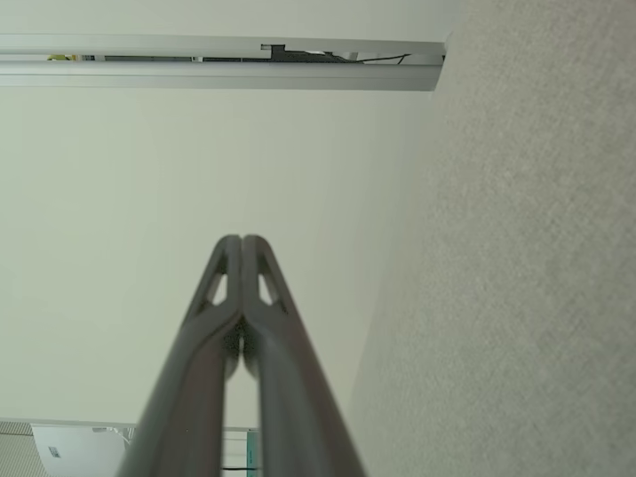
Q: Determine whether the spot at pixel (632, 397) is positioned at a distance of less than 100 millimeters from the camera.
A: No.
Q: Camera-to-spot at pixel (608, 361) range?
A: 179 millimeters.
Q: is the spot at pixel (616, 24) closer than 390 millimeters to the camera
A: Yes.
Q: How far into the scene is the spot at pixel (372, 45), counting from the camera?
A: 636 millimeters.
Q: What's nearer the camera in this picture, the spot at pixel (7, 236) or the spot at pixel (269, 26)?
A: The spot at pixel (269, 26).
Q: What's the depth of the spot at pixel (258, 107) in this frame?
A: 670 millimeters.
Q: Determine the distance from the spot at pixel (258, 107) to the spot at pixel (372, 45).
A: 189 millimeters.
